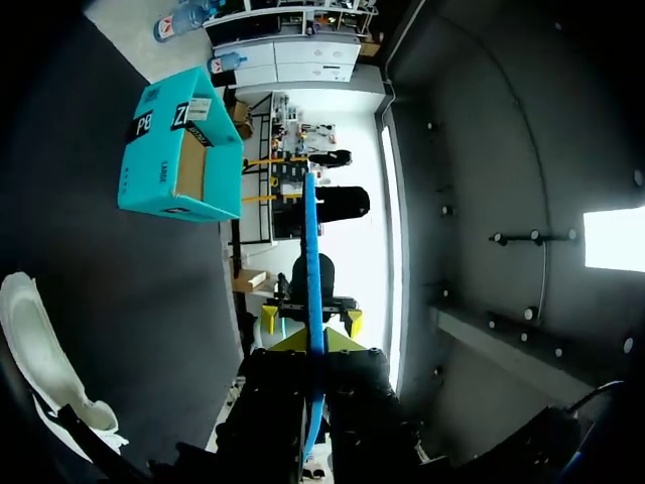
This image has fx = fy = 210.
So is the point at (x=496, y=281) further from the camera than 0.76 meters, would you say? Reply YES or NO.
YES
What's the depth to the point at (x=271, y=289) (metres)? Answer in a sentence.
The distance from the camera to the point at (x=271, y=289) is 2.74 meters.
How much distance separates the camera from the point at (x=431, y=210) (metres)? Answer in a sentence.
The point at (x=431, y=210) lies at roughly 3.03 meters from the camera.
Is the point at (x=441, y=362) at less than 1.9 meters from the camera? Reply YES or NO.
NO
Has the point at (x=242, y=309) got more than 1.4 meters of space between it and the camera? Reply YES or NO.
YES
What's nearer the camera in this picture, the point at (x=153, y=310) or the point at (x=265, y=174)? Answer in a sentence.
Measured from the camera, the closer of the point at (x=153, y=310) and the point at (x=265, y=174) is the point at (x=153, y=310).
Q: distance between the point at (x=496, y=281) and the point at (x=441, y=362) (metres)? Answer in a sentence.
Taking depth into account, the point at (x=496, y=281) and the point at (x=441, y=362) are 1.85 meters apart.
